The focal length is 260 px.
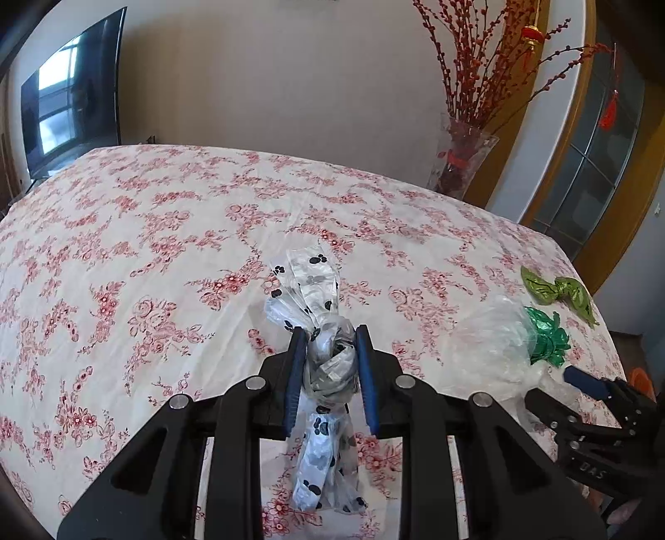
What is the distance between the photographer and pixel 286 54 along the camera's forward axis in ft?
1.847

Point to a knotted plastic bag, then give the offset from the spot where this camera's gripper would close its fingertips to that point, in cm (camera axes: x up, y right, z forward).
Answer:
[322,362], offset (-0.3, -0.3, -2.9)

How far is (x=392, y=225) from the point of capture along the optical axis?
0.298m

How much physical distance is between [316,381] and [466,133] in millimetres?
513

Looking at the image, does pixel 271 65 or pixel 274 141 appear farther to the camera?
pixel 274 141

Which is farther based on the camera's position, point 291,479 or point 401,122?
point 401,122

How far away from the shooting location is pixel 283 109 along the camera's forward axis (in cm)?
69.9

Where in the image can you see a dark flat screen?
[71, 99]

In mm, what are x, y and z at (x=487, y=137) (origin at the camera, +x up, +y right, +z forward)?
(271, 317, 399)

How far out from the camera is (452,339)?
0.619 feet

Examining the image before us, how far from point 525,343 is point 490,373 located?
0.053m

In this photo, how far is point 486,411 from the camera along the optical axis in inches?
2.16

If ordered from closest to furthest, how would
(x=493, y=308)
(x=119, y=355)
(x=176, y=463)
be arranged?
(x=176, y=463) → (x=119, y=355) → (x=493, y=308)

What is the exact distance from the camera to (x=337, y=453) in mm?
92

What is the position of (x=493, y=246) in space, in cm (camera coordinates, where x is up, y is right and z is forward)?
(3.6, 24.1, 32.5)

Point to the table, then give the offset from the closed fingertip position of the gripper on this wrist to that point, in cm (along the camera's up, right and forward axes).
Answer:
[125,249], offset (5.5, -19.9, 5.8)

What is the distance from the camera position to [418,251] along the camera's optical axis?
26.9 centimetres

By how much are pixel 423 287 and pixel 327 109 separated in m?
0.703

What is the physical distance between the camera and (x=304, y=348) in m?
0.103

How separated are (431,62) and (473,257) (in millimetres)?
672
